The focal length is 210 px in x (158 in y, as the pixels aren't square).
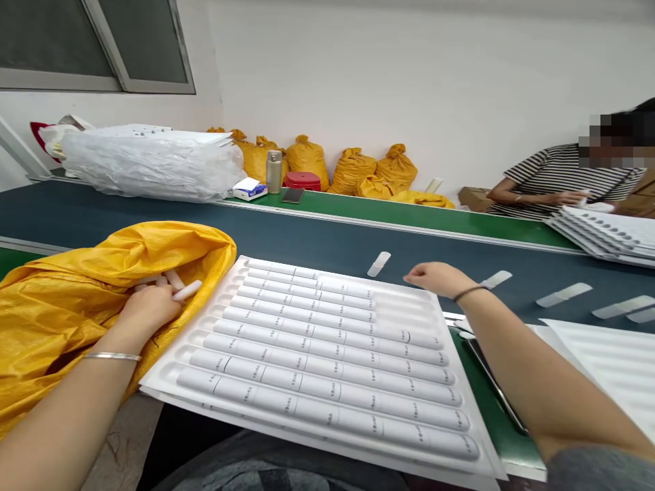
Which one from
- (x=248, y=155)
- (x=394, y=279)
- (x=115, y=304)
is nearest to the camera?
(x=115, y=304)

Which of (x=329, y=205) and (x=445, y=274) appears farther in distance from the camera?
(x=329, y=205)

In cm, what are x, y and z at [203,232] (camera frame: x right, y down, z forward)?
(-25.0, -3.6, 40.2)

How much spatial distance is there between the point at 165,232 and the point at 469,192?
2.954 metres

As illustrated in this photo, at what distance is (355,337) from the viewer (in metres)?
0.350

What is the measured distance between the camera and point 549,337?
46.3 centimetres

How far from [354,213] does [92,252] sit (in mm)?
814

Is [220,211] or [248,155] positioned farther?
[248,155]

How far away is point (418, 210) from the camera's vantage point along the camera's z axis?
3.603ft

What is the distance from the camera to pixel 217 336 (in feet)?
0.995

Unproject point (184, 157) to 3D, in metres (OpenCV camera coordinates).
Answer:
(-0.431, -0.354, 0.596)

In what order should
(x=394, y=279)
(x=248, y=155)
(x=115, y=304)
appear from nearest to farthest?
(x=115, y=304), (x=394, y=279), (x=248, y=155)

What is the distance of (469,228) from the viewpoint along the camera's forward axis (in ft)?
4.359

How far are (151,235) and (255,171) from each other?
1.755m

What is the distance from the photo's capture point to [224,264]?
1.255 ft

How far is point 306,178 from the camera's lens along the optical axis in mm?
1706

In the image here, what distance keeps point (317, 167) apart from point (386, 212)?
140.2 centimetres

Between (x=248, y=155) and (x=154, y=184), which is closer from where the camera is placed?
(x=154, y=184)

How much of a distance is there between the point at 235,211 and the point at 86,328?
65.1 cm

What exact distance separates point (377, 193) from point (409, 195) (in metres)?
0.613

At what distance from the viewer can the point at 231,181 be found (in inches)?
31.55

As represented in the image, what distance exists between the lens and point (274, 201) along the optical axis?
87.4cm

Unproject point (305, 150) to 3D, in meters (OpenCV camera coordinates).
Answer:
(-0.226, -1.211, 2.056)
